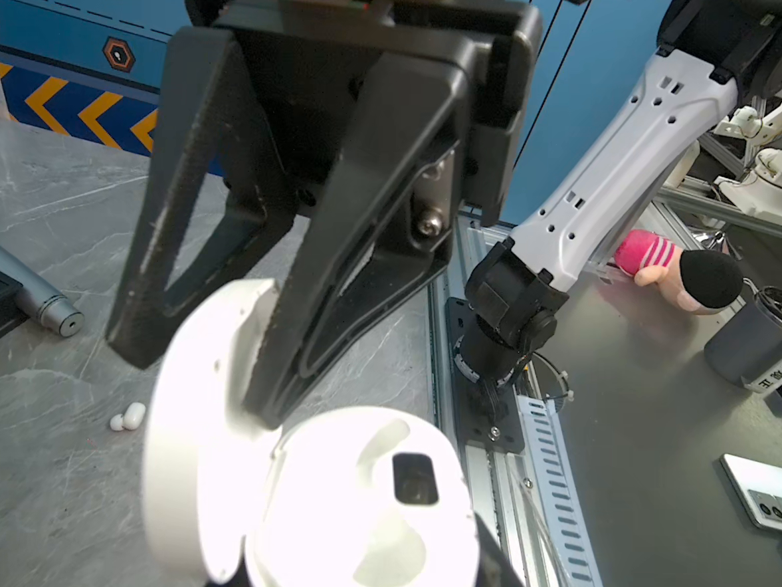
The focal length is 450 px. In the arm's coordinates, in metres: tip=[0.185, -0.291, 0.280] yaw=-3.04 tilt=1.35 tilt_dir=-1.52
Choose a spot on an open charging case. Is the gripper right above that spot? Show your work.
Open charging case: at (362, 514)
Spot straight below the gripper: (358, 541)
Gap right in the picture ~ -0.005 m
Gap up in the picture ~ -0.008 m, after correcting for the viewing angle (in raw pixels, the point is above the landing spot)
Picture right, in the arm's axes = (cos(yaw), sin(yaw)) = (cos(-3.04), sin(-3.04)) = (-0.995, -0.101)
Picture up, in the arm's axes = (-sin(yaw), cos(yaw)) = (0.101, -0.995)
Move = gap right * picture right + gap up * picture up = -0.005 * (-0.995, -0.101) + (-0.008) * (0.101, -0.995) = (0.004, 0.008) m
Goal = tip + move = (0.185, -0.291) + (0.004, 0.008) = (0.189, -0.283) m
Length of the move = sqrt(0.004**2 + 0.008**2) = 0.009 m
Lined up (within 0.02 m)? 0.009 < 0.02, so yes
